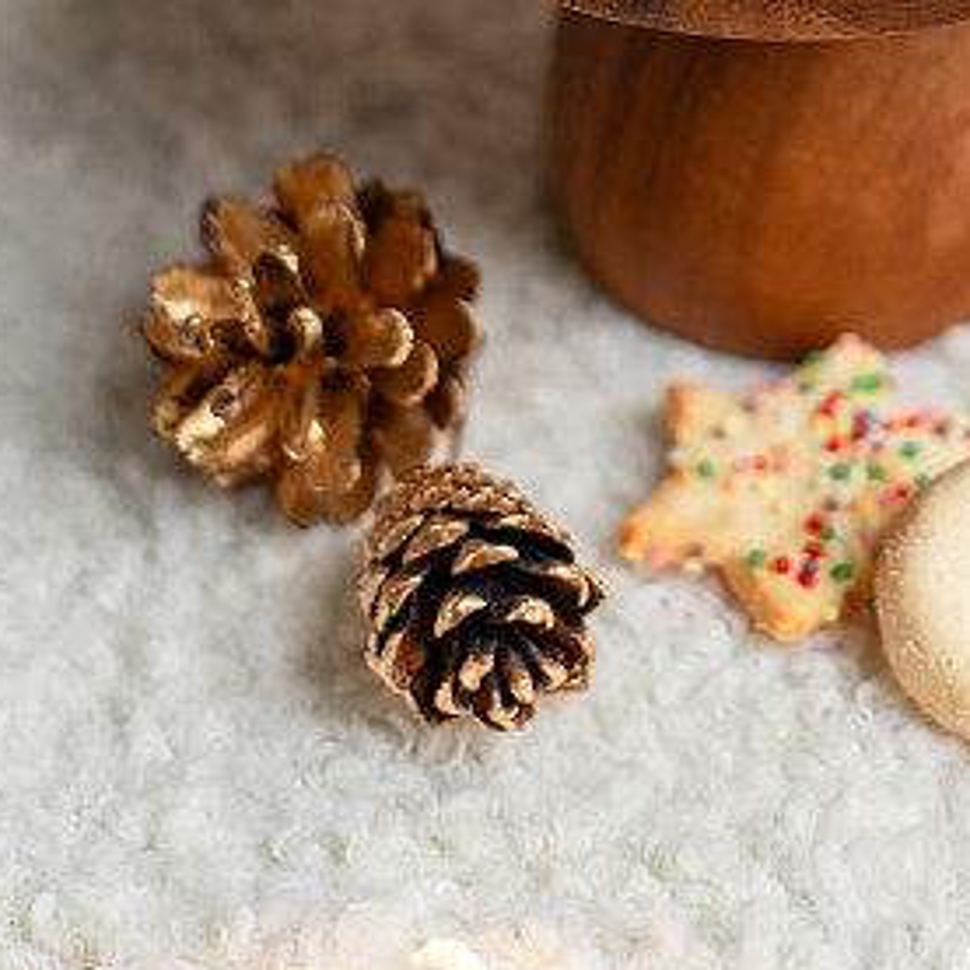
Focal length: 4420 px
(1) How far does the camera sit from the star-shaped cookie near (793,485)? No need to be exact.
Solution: About 69 centimetres
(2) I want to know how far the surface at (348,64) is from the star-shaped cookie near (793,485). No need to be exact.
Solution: About 13 centimetres
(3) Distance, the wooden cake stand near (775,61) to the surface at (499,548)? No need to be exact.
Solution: About 9 centimetres
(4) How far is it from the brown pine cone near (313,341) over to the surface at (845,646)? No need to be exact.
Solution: About 9 centimetres
